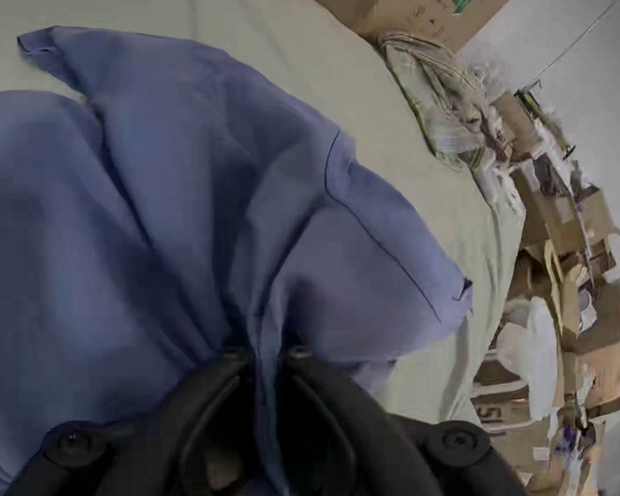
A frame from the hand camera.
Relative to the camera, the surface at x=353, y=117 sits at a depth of 26 centimeters.
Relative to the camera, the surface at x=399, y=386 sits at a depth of 17 centimeters.
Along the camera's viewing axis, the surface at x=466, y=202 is 36 centimeters out.
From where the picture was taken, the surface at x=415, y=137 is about 35 centimeters away.
